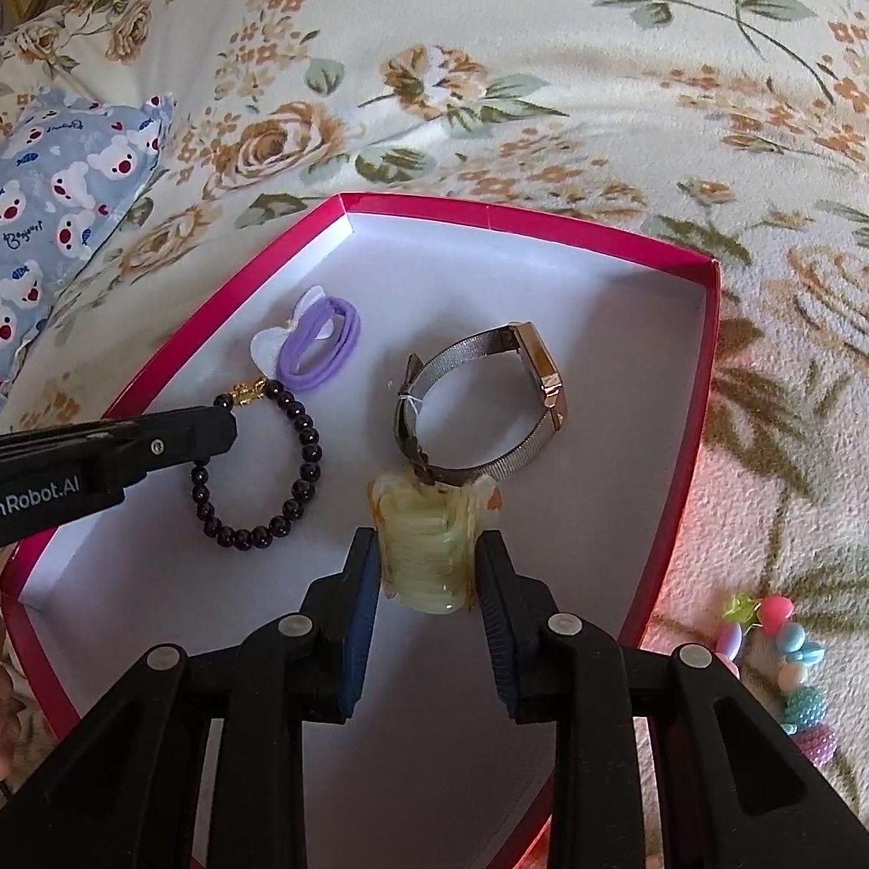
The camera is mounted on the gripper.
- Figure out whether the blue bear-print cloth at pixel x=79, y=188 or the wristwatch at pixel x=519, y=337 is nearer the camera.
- The wristwatch.
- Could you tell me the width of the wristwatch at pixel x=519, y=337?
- 0.06 m.
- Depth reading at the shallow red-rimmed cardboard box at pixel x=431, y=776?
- 0.09 m.
